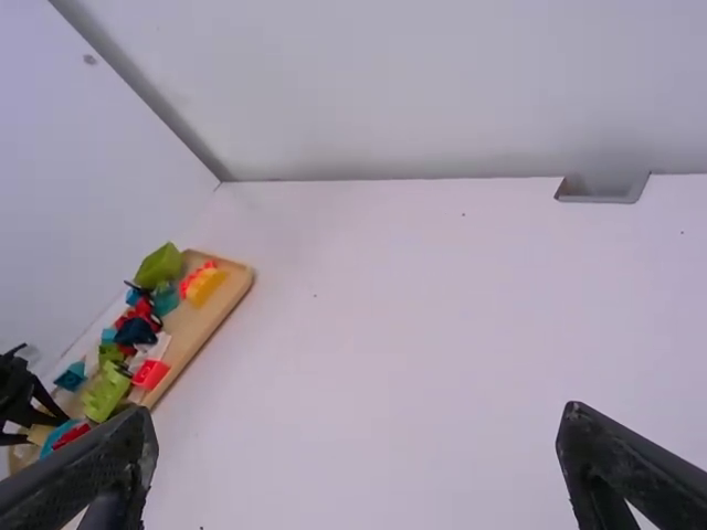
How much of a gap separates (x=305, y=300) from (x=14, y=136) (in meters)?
0.570

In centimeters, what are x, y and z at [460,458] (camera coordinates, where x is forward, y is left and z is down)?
(26.6, -6.5, 11.7)

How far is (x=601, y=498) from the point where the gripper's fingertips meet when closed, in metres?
0.049

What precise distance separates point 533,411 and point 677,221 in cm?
16.7

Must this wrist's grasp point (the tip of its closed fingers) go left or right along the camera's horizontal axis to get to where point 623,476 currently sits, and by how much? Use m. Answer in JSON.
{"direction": "right", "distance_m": 0.044}

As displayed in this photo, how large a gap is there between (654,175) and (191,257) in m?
0.625

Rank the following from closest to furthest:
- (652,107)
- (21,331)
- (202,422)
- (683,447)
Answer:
(683,447) → (652,107) → (202,422) → (21,331)

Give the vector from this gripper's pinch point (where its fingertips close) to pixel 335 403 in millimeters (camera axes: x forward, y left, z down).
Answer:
(255, 16, 73)

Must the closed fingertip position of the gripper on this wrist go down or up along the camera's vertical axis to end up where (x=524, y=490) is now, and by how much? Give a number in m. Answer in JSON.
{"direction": "down", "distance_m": 0.086}

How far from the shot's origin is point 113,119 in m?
0.763

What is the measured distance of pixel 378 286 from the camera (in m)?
0.418

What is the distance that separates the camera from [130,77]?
0.817 metres

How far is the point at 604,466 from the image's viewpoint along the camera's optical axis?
7.7 cm

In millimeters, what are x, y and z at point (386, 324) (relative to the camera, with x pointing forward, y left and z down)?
(378, -27, 47)

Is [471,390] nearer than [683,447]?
No

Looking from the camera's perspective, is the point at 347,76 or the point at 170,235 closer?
the point at 347,76

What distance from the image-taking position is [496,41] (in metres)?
0.343

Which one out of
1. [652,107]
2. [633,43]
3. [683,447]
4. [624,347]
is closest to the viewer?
[683,447]

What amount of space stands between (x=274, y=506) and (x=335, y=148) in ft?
1.455

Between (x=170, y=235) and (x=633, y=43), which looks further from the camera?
(x=170, y=235)

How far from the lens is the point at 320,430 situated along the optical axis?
0.339 m

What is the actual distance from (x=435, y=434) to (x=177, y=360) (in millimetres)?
351

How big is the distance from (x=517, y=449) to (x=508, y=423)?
0.017 m

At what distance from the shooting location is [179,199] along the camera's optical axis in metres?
0.857

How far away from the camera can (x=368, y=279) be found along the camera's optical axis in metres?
0.433

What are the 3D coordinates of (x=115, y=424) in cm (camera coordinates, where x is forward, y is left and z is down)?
(8.1, 4.5, 2.9)

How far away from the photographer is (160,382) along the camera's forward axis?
19.15 inches
